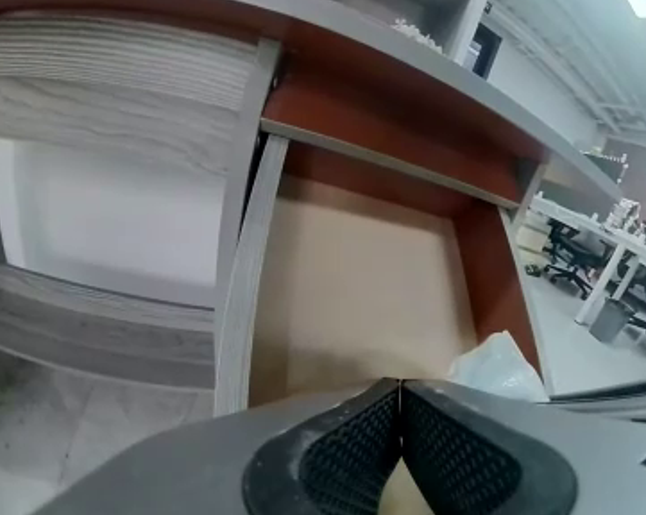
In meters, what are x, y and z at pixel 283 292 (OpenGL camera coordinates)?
(-0.025, -0.022, -0.171)

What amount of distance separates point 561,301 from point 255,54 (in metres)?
2.789

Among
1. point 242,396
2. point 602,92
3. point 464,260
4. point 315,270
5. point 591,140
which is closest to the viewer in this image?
point 242,396

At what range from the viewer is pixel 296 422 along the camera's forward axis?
74 mm

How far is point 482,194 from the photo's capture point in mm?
177

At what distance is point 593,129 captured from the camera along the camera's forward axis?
9.323ft

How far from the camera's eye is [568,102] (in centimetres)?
269.8

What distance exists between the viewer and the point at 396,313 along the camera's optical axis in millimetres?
187

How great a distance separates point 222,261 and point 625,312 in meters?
2.371

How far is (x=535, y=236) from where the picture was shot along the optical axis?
2.198 metres

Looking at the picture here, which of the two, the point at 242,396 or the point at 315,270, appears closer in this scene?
the point at 242,396

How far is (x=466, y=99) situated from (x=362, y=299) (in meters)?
0.139

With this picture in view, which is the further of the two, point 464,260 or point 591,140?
point 591,140

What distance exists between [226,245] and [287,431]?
0.128 meters

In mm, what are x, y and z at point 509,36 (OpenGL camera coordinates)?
(2226, 2950, -2289)

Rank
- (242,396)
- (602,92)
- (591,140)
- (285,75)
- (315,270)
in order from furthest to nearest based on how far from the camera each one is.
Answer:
(591,140), (602,92), (315,270), (285,75), (242,396)

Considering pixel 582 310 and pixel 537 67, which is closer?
pixel 582 310

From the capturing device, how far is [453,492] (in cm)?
6.3

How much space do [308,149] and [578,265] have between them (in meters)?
3.475

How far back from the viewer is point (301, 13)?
0.080 m

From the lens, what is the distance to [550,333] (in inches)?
53.50

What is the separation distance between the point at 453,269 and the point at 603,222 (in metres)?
2.266

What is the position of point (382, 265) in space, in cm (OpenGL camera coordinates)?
(4.4, -0.6, -20.1)
